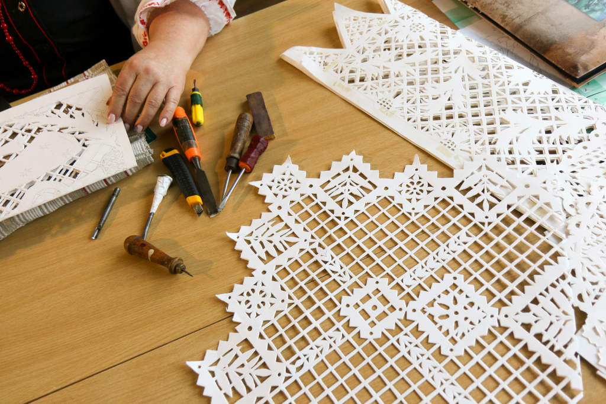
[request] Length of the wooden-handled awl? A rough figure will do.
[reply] 102 millimeters
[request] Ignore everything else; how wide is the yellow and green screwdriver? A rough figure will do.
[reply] 17 millimeters
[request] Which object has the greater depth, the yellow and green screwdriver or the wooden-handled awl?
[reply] The yellow and green screwdriver
